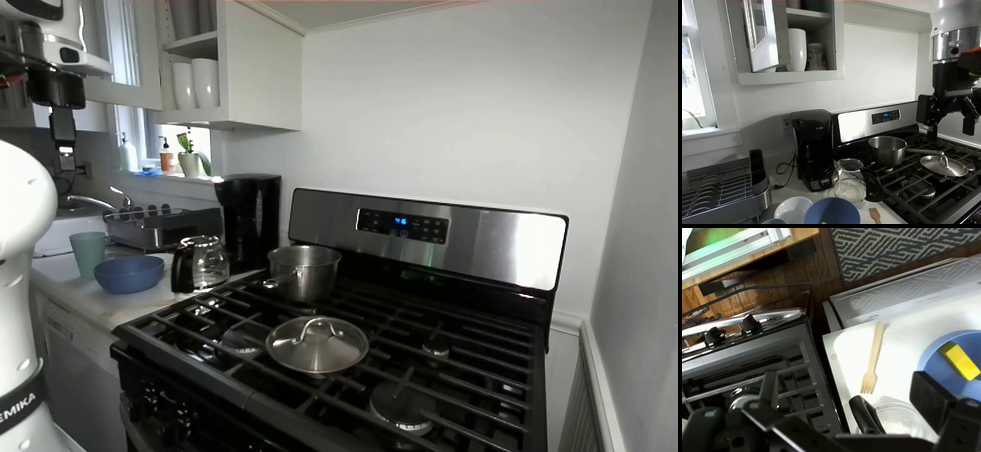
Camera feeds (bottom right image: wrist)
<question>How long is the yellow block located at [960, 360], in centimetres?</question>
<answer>8.8 cm</answer>
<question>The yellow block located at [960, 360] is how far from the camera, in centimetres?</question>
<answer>47.3 cm</answer>
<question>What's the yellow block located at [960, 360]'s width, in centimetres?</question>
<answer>3.1 cm</answer>
